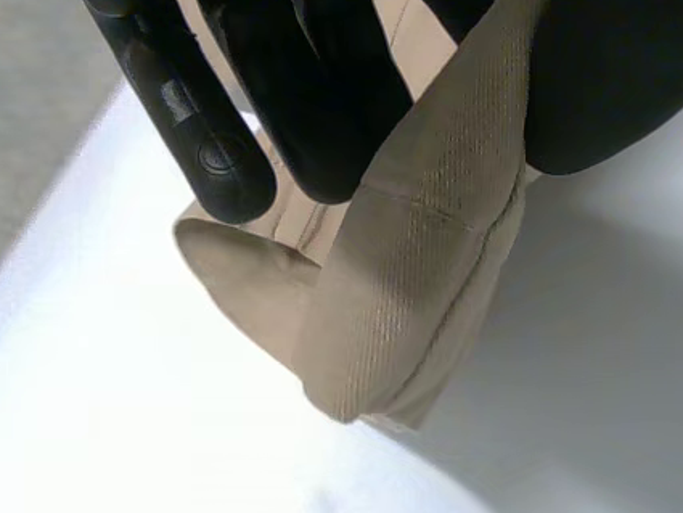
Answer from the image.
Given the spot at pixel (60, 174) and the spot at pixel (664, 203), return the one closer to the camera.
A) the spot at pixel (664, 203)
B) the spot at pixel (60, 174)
A) the spot at pixel (664, 203)
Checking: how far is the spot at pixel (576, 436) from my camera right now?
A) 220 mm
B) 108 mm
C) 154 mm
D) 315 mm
A) 220 mm
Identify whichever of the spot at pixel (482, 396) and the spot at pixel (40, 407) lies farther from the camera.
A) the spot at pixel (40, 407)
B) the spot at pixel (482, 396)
A) the spot at pixel (40, 407)
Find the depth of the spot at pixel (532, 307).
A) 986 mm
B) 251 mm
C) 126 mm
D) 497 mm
B) 251 mm
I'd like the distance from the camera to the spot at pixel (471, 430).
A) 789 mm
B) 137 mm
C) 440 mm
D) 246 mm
D) 246 mm
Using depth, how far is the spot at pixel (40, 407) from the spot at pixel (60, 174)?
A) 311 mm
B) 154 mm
A) 311 mm
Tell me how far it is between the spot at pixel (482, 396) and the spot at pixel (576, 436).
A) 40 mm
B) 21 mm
A) 40 mm
